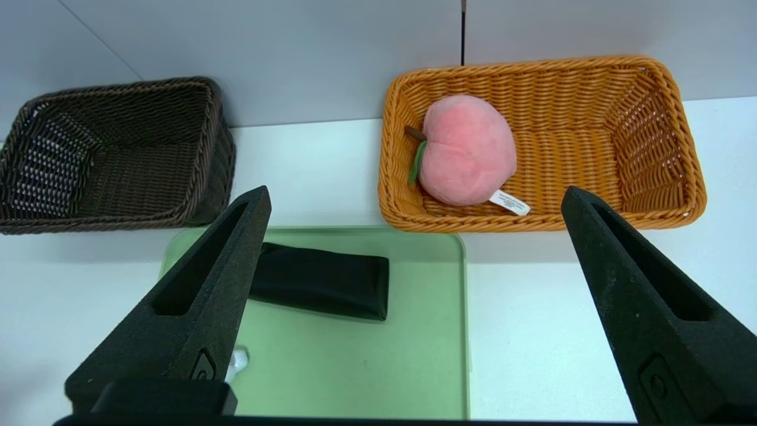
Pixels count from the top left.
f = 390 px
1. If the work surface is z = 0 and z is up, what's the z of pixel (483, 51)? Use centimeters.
It's 10.4 cm up.
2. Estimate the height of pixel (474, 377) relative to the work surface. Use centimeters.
Its height is 0.0 cm.
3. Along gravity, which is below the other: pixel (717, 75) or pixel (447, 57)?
Pixel (717, 75) is lower.
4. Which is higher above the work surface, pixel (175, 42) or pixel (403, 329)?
It's pixel (175, 42).
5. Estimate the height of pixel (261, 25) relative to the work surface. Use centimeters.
It's 17.0 cm up.
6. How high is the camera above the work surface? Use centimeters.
It's 43.3 cm up.
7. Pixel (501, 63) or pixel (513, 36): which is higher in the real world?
Pixel (513, 36) is higher.
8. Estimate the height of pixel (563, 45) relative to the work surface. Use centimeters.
Its height is 10.5 cm.
